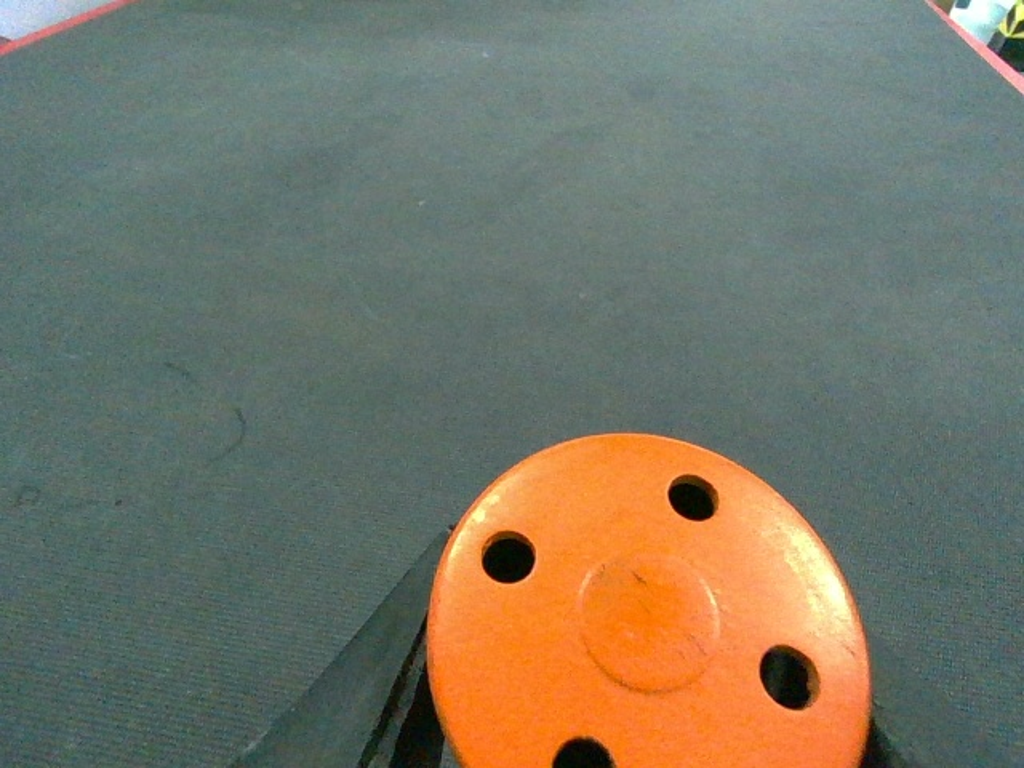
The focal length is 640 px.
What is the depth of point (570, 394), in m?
0.36
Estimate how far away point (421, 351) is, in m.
0.39
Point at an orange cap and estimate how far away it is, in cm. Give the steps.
Pixel: (648, 615)
Endpoints: (432, 601), (853, 601)
Apparent size = 853 - 432 = 421 px
True size: about 4.5 cm
Distance from the camera = focal length * true size / apparent size = 640 * 4.5 / 421 = 6.8 cm
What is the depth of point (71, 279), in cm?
44.1
